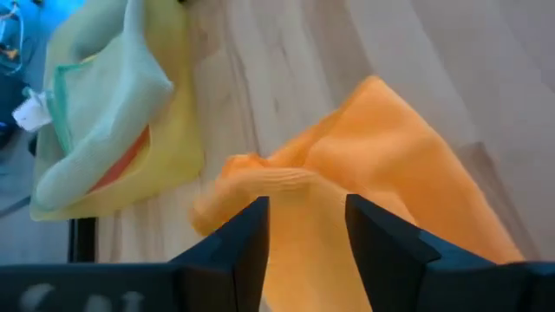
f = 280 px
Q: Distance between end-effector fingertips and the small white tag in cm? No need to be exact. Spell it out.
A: Thirty-seven centimetres.
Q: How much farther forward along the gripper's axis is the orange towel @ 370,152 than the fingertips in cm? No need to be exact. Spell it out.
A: Eight centimetres.
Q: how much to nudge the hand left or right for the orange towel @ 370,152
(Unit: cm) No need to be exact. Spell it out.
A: Right: five centimetres.
